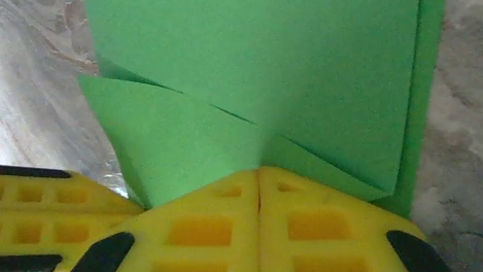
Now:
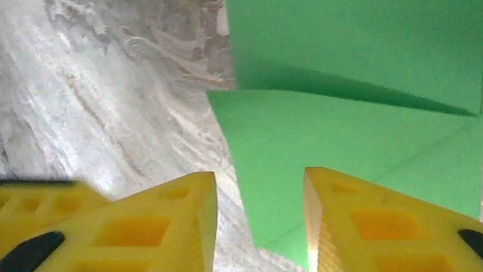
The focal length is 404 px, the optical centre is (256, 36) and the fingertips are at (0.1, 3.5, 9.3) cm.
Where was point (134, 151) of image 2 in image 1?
[21, 136]
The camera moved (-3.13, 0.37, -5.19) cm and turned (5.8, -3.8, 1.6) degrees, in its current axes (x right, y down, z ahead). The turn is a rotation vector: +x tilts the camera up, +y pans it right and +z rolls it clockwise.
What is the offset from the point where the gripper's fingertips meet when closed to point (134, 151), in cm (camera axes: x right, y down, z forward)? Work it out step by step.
Same point in image 1: (21, 136)
Lens distortion: small
Without the rotation = (21, 136) rotated by (-5.8, 3.8, -1.6) degrees = (52, 182)
Disparity in x = 52 - 134 = -82 px
Pixels from centre = 52 - 256 = -204 px
Depth = (focal length · move right - pixels from centre · move ahead) / disparity = (404 · (-3.13) - (-204) · (-5.19)) / (-82) = (-1264.52 - 1058.76) / (-82) = -2323.28 / (-82) = 28.3 cm
Right of the camera = (x - centre x) · depth / focal length = (134 - 256) · 28.3 / 404 = -8.5 cm
Down from the camera = (y - centre y) · depth / focal length = (151 - 36) · 28.3 / 404 = 8.1 cm
From the fingertips = (right, down, depth) - fingertips = (-8.5, 8.1, 28.3) - (0.1, 3.5, 9.3) = (-8.6, 4.6, 19.0) cm
Is that point where the fingertips would close? no
